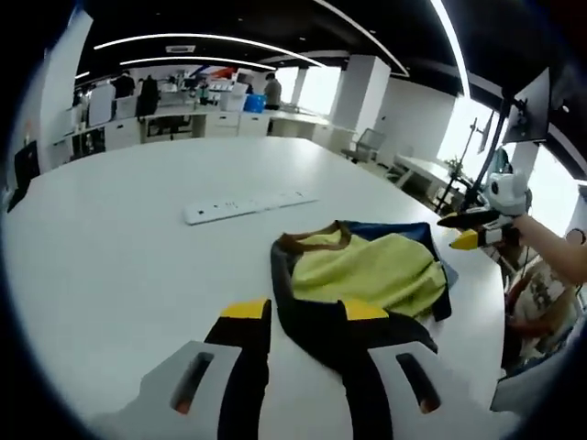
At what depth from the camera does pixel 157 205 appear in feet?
0.982

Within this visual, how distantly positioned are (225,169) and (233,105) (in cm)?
192.8

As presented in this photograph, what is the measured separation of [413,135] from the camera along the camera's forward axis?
3.672 metres

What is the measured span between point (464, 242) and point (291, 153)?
675 millimetres

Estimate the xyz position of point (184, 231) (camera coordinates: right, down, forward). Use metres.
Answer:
(-0.186, 0.021, 0.270)

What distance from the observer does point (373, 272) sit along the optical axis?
260 millimetres

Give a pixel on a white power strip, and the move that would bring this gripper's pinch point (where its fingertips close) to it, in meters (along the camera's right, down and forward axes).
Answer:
(249,205), offset (-0.100, -0.075, 0.246)

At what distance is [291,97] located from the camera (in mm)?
5315

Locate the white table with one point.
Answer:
(110, 247)

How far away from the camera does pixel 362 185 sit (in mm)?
629

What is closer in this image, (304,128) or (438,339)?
(438,339)

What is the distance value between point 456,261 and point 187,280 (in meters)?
0.564

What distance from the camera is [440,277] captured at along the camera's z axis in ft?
0.722

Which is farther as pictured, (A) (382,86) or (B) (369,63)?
(A) (382,86)

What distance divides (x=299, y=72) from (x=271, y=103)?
8.174 ft

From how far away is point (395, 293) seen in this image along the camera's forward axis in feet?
0.736

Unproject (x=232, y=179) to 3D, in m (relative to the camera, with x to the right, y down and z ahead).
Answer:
(-0.169, -0.095, 0.450)

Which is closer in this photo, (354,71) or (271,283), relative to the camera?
(271,283)

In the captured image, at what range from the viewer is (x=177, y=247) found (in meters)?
0.239
